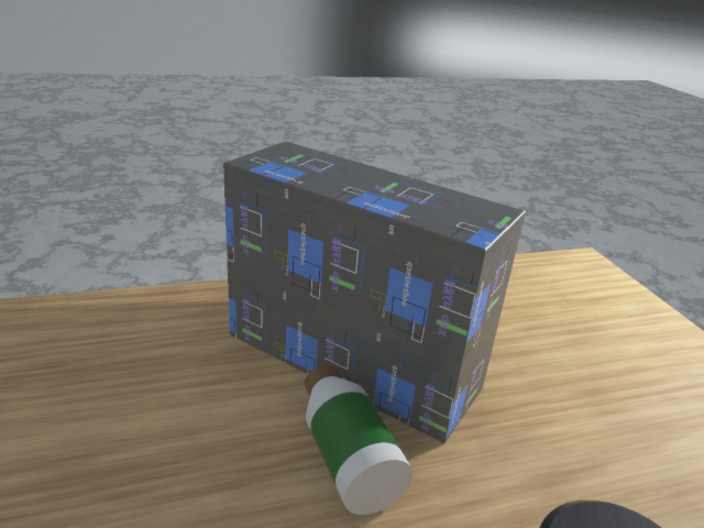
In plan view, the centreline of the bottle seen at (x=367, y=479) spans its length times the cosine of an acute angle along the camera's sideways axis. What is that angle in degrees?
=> 68
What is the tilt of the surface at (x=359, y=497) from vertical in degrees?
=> 0
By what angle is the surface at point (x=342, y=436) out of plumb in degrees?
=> 54
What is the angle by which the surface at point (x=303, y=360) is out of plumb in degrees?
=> 0
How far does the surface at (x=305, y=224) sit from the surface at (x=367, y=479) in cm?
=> 19
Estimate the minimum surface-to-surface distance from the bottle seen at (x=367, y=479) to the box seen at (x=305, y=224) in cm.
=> 1
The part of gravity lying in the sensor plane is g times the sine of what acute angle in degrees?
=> 60
